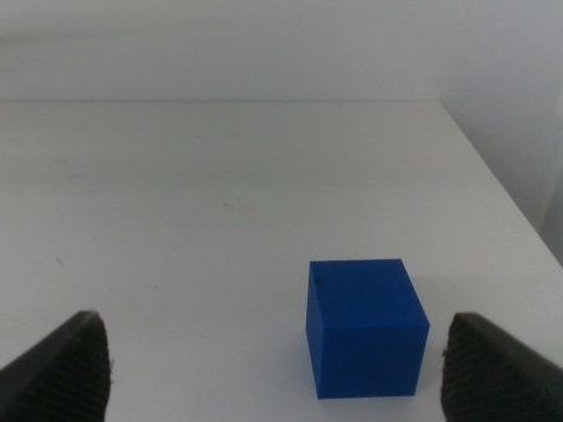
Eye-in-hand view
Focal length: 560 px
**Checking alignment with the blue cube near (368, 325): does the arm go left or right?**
right

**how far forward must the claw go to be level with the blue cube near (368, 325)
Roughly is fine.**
12 cm

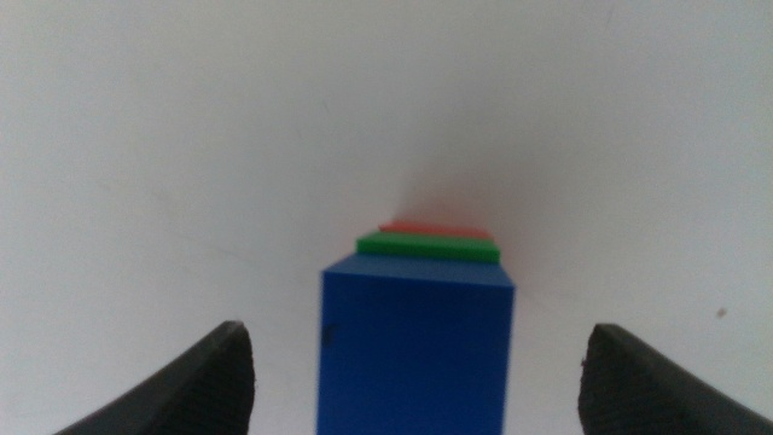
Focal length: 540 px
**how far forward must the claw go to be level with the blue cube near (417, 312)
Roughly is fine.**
3 cm

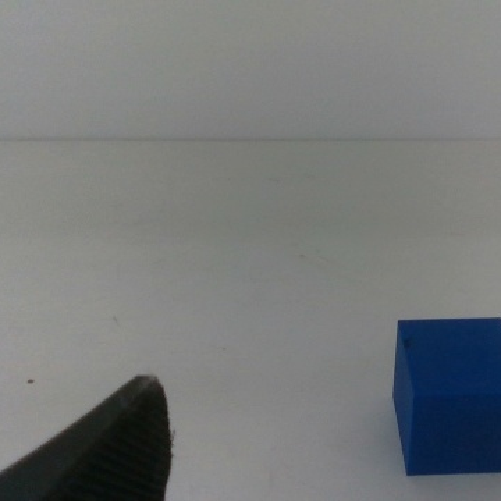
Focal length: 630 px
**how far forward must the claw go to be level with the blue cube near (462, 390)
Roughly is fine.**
12 cm

